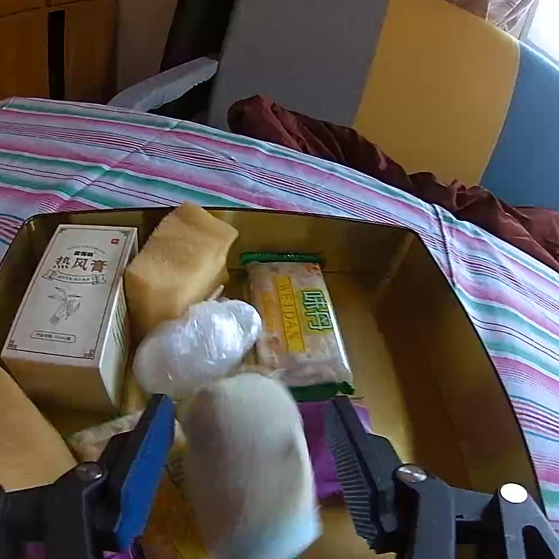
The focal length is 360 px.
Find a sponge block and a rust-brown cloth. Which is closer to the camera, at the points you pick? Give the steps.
Sponge block: at (180, 266), depth ≈ 18.0 cm
Rust-brown cloth: at (551, 237), depth ≈ 47.1 cm
Comparison: 18.0 < 47.1
Closer: sponge block
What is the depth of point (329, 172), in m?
0.385
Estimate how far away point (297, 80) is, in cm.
76.3
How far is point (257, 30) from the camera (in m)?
0.711
